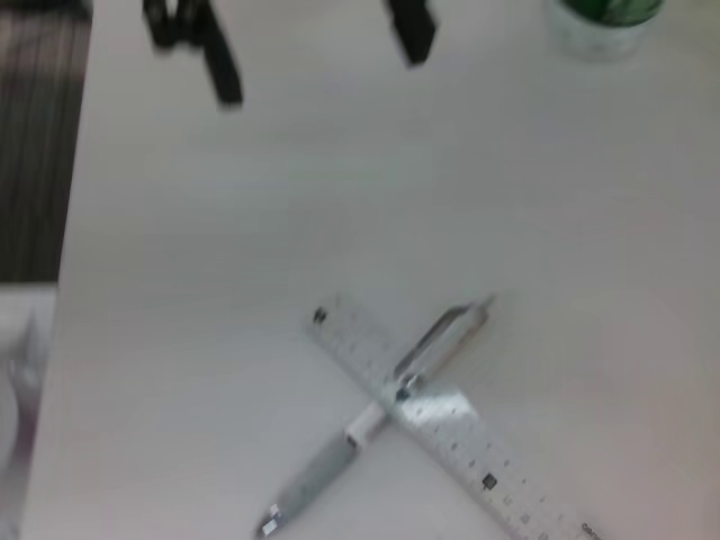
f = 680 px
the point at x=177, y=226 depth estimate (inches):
13
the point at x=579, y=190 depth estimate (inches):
14
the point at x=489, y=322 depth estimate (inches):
12
